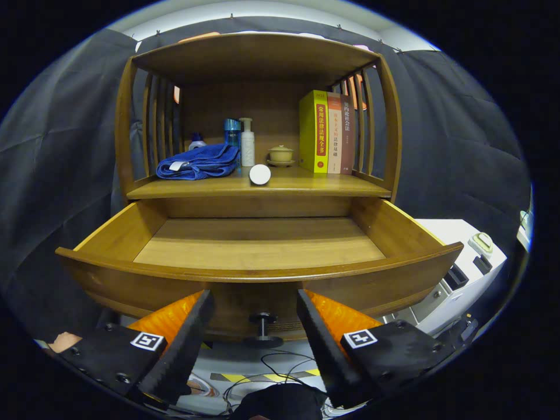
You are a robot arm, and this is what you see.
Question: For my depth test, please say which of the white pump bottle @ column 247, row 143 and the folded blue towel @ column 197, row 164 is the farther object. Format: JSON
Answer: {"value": "white pump bottle"}

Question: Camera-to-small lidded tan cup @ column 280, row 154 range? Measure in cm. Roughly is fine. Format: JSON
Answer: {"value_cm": 56}

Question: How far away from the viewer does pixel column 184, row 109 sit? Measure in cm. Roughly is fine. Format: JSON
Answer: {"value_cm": 52}

